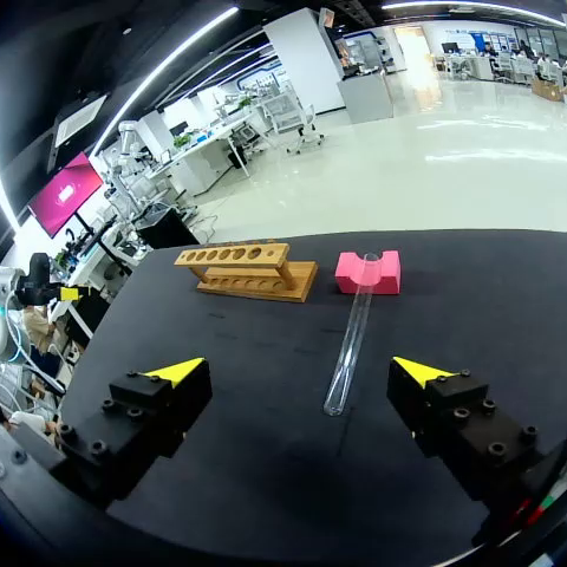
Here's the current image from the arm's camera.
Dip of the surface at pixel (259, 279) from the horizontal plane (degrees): 9°
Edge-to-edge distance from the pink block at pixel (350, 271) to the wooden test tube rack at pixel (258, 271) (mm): 50 millimetres
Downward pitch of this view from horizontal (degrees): 42°
